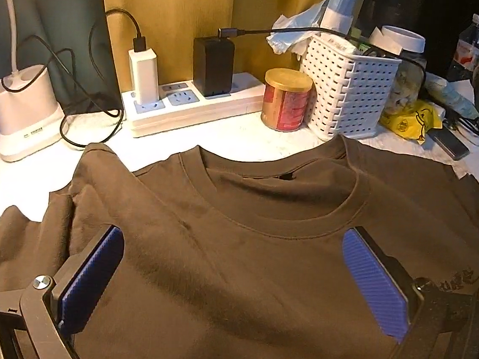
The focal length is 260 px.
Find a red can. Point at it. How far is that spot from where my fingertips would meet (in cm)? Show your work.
Where the fingertips would meet: at (233, 222), depth ~ 13.1 cm
Red can: at (287, 100), depth ~ 28.7 cm
Forward = object depth - fingertip depth = 28.7 - 13.1 = 15.6 cm
Right of the fingertips ~ 6.1 cm
Down from the fingertips ~ -9.6 cm
Straight-line distance = sqrt(forward**2 + right**2 + down**2) = sqrt(15.6**2 + 6.1**2 + (-9.6)**2) = 19.3 cm
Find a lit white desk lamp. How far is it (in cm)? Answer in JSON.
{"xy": [23, 111], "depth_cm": 24.0}
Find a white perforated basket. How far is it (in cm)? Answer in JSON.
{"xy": [347, 85], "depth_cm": 25.3}
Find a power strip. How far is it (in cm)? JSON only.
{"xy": [194, 106], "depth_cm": 29.5}
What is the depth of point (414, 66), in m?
0.264
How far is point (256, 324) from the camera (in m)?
0.135
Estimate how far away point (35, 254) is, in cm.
14.2
